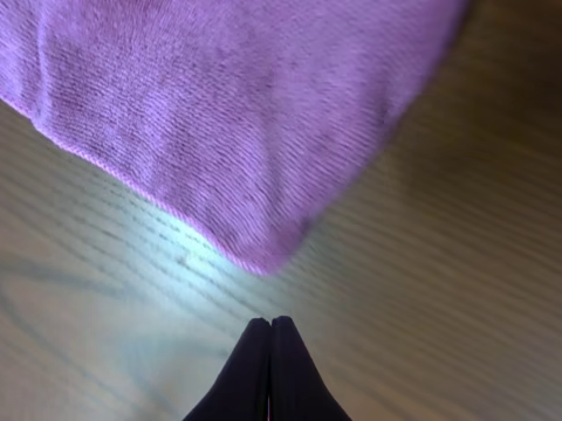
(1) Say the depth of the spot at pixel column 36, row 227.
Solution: 18.9 cm or so.
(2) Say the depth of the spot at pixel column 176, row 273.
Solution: 18.0 cm or so.
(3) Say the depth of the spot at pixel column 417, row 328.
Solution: 16.6 cm or so.
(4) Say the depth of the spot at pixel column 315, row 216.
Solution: 15.6 cm or so.
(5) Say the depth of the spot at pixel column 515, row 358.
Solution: 16.1 cm or so.
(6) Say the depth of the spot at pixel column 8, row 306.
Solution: 21.5 cm or so.
